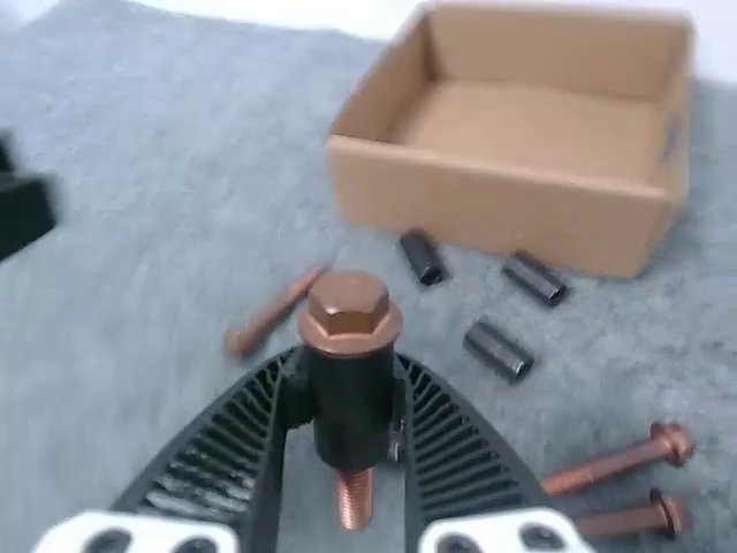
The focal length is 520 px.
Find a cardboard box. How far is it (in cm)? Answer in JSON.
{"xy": [508, 129], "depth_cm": 40.9}
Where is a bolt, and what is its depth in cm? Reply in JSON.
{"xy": [669, 444], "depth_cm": 23.6}
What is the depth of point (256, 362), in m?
0.303
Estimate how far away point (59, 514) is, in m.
0.263
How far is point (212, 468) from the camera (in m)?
0.085
